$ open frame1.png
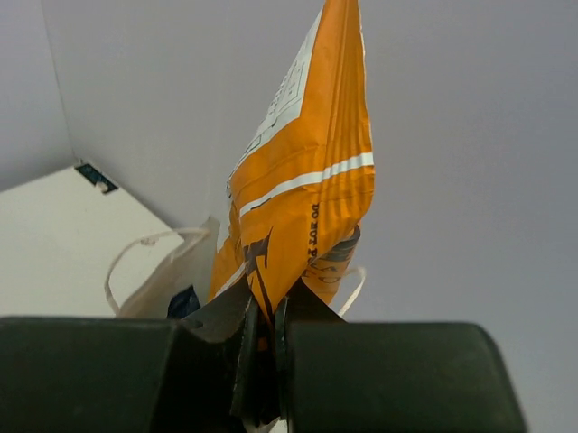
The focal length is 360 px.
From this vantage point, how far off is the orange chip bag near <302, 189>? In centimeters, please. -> 8.8
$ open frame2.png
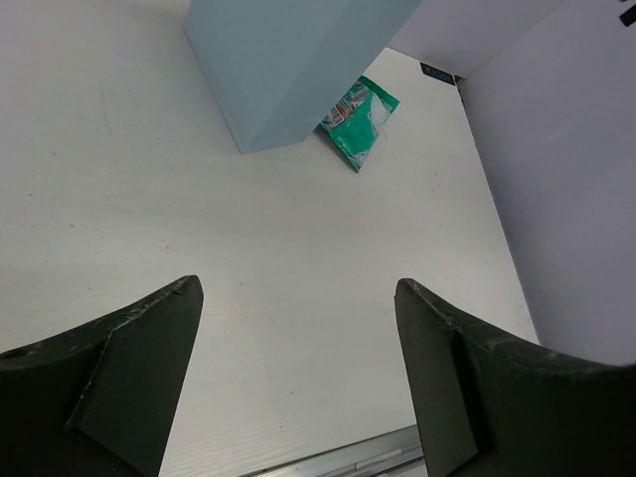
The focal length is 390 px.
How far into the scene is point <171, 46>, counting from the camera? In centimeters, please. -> 52.9
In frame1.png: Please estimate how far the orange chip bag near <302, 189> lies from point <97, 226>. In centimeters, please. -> 67.2
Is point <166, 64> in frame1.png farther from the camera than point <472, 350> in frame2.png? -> yep
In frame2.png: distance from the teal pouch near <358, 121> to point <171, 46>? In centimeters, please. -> 29.1
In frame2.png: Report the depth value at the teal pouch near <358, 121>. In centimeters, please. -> 61.7
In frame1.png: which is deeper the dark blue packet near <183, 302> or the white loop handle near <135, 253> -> white loop handle
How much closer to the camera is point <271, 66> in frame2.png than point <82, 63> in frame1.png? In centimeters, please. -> 17.3
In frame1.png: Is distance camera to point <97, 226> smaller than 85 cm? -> yep
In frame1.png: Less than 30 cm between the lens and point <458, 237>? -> nope
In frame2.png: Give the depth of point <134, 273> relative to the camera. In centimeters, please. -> 40.9
